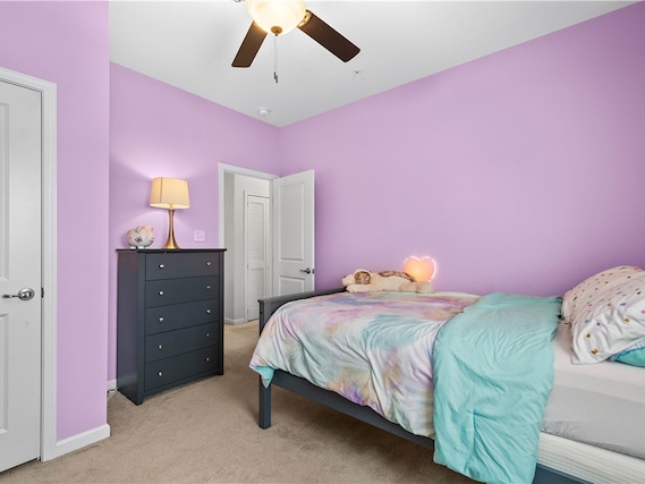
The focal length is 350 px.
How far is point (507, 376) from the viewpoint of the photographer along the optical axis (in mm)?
1318

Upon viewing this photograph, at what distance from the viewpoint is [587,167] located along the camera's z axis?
252 centimetres

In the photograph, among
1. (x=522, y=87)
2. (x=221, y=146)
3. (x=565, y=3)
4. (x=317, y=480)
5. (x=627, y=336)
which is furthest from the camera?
(x=221, y=146)

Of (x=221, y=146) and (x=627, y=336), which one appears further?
(x=221, y=146)

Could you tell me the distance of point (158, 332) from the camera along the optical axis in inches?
107

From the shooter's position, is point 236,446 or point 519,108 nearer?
point 236,446

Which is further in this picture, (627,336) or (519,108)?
(519,108)

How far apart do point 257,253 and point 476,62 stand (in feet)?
12.4

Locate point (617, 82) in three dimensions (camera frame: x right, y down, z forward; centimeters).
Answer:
(202, -110, 243)

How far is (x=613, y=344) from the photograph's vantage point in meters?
1.25

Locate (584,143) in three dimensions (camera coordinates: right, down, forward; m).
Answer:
(1.88, -0.71, 2.53)

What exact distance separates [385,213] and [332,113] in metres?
1.38

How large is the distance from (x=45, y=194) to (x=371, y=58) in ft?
8.46

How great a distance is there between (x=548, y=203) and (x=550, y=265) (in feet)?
1.55

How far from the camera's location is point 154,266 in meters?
2.69

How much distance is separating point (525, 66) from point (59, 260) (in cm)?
355

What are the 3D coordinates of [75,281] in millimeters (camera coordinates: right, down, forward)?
(-1450, 232, 1989)

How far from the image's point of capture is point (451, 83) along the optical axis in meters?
3.16

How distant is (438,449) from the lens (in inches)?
55.2

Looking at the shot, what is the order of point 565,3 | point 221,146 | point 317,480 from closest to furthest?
point 317,480, point 565,3, point 221,146

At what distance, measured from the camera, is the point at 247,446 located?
6.63 feet

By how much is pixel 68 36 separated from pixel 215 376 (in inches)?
107

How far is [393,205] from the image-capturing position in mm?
3535
